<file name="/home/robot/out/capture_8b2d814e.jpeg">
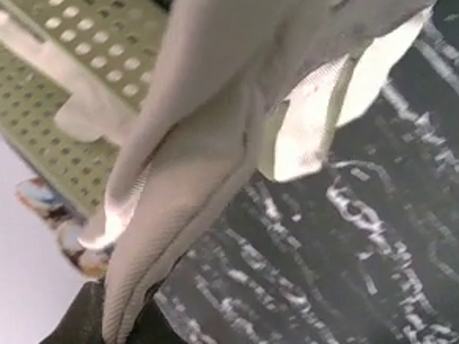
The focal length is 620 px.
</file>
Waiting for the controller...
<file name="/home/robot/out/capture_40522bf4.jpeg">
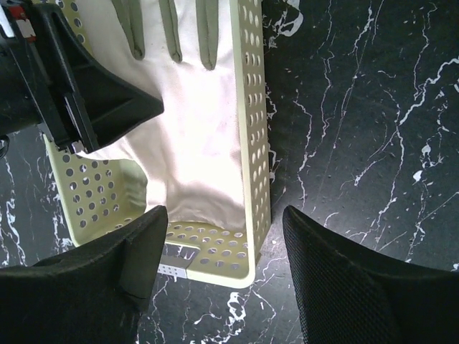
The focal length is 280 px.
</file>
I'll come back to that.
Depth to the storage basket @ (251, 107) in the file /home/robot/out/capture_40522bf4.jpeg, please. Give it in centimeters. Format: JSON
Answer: {"estimate_cm": 20.4}
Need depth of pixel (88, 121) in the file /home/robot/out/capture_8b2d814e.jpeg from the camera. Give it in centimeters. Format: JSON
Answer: {"estimate_cm": 56.6}
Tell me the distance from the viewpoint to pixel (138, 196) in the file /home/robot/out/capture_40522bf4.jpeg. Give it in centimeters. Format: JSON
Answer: {"estimate_cm": 35.4}
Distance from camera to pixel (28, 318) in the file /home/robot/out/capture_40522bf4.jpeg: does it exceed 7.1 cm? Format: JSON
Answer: {"estimate": false}
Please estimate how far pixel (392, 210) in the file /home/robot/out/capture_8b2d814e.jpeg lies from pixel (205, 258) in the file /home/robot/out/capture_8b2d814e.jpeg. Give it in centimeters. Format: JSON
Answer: {"estimate_cm": 28.5}
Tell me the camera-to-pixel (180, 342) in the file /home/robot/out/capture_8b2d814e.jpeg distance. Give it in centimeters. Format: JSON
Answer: {"estimate_cm": 10.0}
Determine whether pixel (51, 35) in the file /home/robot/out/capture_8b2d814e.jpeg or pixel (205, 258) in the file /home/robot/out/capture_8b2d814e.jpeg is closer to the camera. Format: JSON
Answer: {"estimate": "pixel (51, 35) in the file /home/robot/out/capture_8b2d814e.jpeg"}
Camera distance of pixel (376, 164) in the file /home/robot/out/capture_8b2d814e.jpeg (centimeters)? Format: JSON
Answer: {"estimate_cm": 39.0}
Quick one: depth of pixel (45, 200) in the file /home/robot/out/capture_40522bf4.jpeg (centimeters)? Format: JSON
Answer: {"estimate_cm": 44.5}
